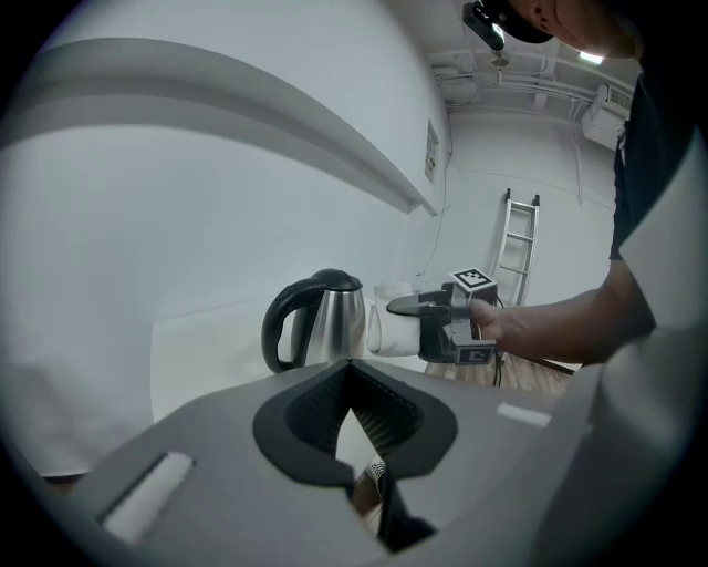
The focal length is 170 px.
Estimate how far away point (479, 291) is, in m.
0.22
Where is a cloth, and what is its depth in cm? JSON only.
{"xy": [394, 336], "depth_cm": 24.3}
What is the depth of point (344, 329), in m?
0.27
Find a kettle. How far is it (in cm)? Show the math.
Pixel: (330, 318)
Opposite edges: (262, 328), (364, 309)
Size in the image = sqrt((364 - 262)**2 + (328 - 309)**2) = 104 px
Actual size ~ 16.9 cm
Depth = focal length * actual size / size in the image = 170 * 16.9 / 104 = 27.6 cm
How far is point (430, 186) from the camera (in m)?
1.33
